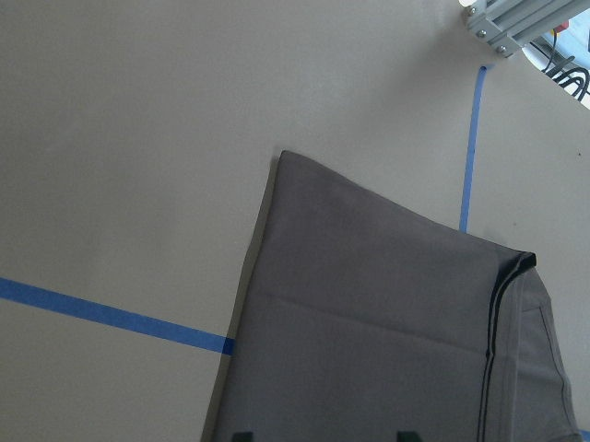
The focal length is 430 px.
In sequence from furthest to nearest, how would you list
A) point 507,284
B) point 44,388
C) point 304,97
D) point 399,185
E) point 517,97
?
point 517,97, point 507,284, point 399,185, point 304,97, point 44,388

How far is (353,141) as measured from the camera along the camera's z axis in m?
0.36

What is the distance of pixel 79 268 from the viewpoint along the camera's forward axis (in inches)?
9.59

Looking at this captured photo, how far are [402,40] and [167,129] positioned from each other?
0.839 feet

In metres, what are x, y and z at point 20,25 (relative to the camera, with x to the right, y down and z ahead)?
(-0.163, -0.117, 0.252)

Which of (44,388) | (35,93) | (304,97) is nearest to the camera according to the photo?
(44,388)

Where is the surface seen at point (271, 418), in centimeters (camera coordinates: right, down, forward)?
(-1.6, 12.8, 28.0)

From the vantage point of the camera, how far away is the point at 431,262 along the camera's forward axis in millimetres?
379

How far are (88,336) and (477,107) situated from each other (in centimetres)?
41.9

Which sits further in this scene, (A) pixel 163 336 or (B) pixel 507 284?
(B) pixel 507 284

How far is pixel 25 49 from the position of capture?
9.88 inches

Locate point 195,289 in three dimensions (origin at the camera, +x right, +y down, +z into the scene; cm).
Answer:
(-6.3, 4.2, 27.3)

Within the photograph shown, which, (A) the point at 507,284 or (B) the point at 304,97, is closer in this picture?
(B) the point at 304,97

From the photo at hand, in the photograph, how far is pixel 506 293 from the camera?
41.8cm

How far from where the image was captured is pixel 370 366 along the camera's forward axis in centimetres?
32.6

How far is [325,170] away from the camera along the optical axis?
0.34 meters

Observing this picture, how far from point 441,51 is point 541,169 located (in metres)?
0.18

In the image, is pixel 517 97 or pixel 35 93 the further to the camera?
pixel 517 97

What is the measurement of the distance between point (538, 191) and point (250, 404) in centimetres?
39.4

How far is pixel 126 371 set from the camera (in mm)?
245

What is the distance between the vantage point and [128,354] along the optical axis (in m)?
0.25

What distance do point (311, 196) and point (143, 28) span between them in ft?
0.54

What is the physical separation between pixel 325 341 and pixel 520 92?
0.39 meters
